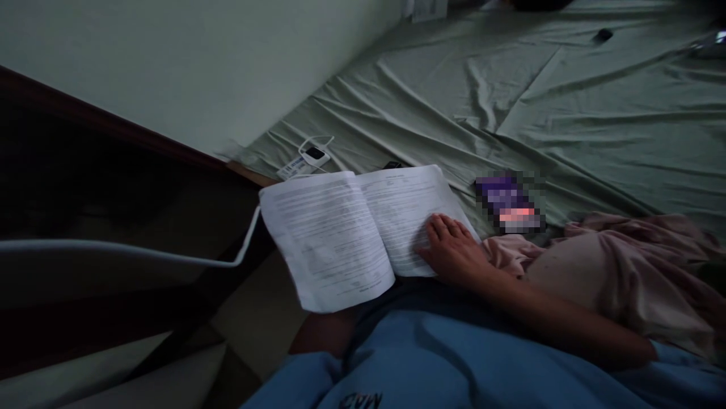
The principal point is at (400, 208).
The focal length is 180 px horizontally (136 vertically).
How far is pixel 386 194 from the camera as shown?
37.8 centimetres

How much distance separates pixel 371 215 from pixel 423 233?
0.390 feet

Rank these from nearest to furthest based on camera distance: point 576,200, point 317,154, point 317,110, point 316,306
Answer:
point 316,306 → point 576,200 → point 317,154 → point 317,110

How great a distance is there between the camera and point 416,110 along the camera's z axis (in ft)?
1.713

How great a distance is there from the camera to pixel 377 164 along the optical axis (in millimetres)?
478

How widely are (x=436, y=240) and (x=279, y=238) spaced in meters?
0.270

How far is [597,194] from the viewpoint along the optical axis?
34.1 centimetres

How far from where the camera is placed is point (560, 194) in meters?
0.350

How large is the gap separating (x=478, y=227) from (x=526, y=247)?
0.294ft

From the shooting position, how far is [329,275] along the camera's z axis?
0.995 feet

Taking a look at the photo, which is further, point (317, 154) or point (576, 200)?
point (317, 154)

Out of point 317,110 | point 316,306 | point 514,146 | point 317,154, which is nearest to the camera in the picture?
point 316,306

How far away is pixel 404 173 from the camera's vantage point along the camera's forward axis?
40.1 cm

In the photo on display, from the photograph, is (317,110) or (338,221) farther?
(317,110)

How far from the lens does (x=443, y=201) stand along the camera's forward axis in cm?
39.2

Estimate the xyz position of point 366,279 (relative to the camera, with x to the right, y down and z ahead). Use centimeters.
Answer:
(-5.9, 16.2, 30.5)

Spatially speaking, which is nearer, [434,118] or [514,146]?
[514,146]

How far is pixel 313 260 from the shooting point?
0.312m

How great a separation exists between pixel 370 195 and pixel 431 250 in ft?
0.613

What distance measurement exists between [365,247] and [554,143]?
50.8cm

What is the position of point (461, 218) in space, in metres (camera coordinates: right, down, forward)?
(0.128, 0.032, 0.370)

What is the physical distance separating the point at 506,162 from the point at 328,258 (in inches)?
17.95

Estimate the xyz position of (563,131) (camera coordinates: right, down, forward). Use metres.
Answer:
(0.377, -0.231, 0.409)
